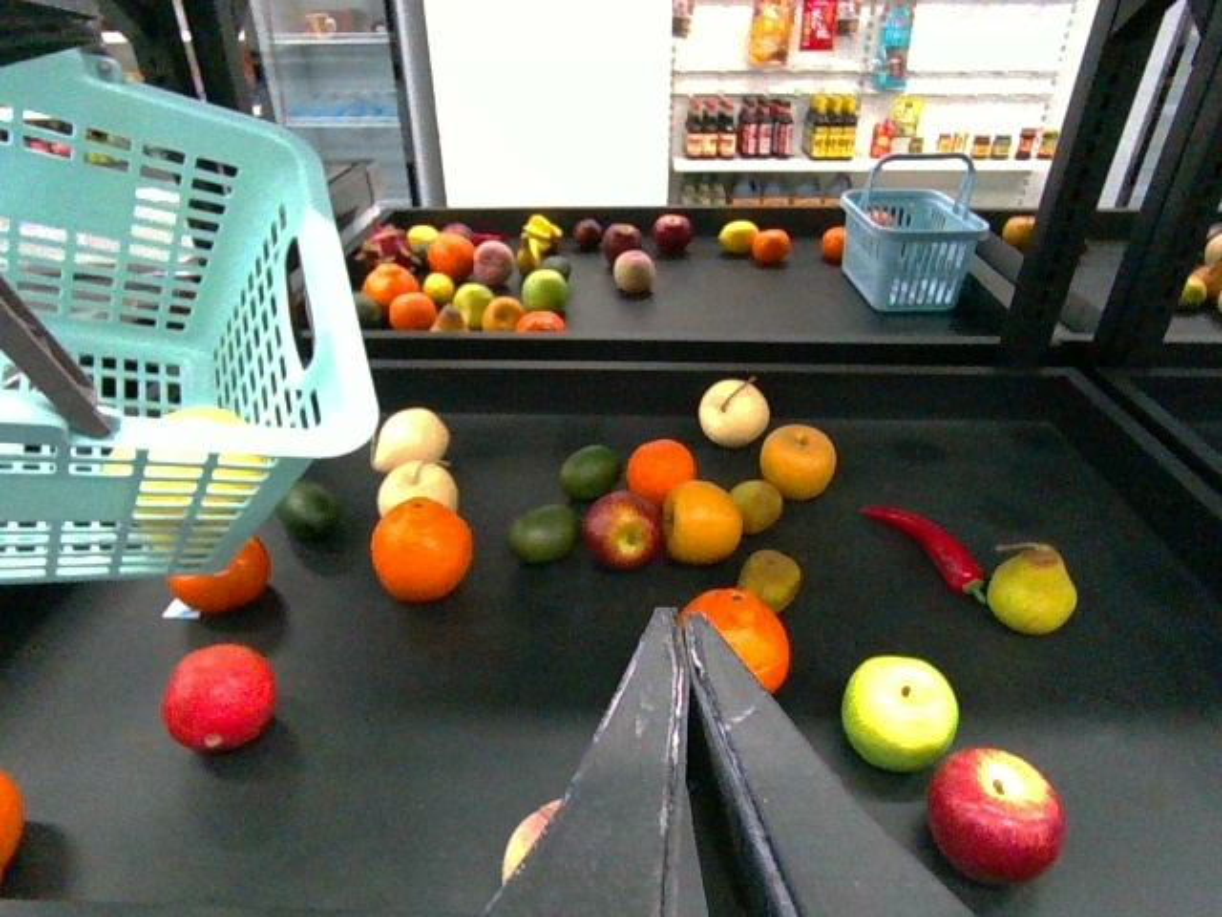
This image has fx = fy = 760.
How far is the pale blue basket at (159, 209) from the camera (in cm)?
47.7
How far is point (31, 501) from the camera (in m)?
0.36
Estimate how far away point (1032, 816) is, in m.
0.46
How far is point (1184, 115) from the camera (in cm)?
84.5
